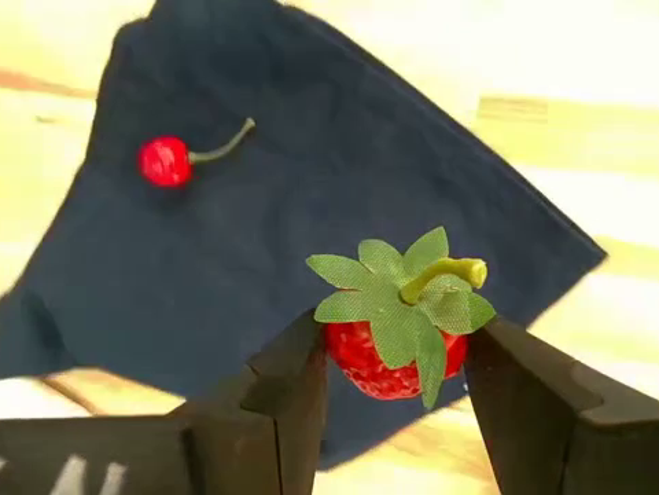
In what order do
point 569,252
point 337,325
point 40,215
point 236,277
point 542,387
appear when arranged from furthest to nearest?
1. point 40,215
2. point 236,277
3. point 569,252
4. point 337,325
5. point 542,387

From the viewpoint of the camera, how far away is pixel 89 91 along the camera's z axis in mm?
216

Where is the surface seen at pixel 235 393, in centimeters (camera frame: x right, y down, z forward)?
(-1.3, 2.1, 6.5)

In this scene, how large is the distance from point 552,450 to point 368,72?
6.31 inches

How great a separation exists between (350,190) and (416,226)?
0.112ft

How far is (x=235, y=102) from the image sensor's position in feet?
0.653

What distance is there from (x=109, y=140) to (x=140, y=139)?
0.017 metres

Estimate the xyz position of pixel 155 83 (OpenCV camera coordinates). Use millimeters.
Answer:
(-76, -72, 200)

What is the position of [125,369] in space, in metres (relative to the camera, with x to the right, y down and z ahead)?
(-0.099, 0.059, 0.223)

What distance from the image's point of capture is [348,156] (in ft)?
0.650

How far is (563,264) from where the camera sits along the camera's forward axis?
7.65 inches

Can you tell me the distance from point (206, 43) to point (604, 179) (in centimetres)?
17.8

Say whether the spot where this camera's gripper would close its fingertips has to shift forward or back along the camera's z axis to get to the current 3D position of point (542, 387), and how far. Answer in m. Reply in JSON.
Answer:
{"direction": "back", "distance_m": 0.044}

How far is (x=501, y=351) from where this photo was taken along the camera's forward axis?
0.256 ft

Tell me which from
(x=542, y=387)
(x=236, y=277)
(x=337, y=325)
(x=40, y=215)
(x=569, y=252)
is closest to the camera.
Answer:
(x=542, y=387)

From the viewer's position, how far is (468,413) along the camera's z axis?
235mm

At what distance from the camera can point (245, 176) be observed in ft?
0.689

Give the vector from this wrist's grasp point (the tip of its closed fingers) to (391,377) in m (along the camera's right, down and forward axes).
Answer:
(-0.005, 0.009, -0.015)

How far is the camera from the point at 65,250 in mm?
222

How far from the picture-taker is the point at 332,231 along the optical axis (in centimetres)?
20.7

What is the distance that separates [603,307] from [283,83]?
0.586 feet

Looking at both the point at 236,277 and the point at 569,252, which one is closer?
the point at 569,252

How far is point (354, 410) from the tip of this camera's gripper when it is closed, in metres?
0.122

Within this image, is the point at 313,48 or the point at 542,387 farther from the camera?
the point at 313,48

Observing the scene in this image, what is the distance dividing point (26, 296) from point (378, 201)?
6.79 inches

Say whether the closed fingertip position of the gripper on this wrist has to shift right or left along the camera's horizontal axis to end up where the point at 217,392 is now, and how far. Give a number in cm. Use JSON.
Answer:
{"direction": "left", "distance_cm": 3.4}
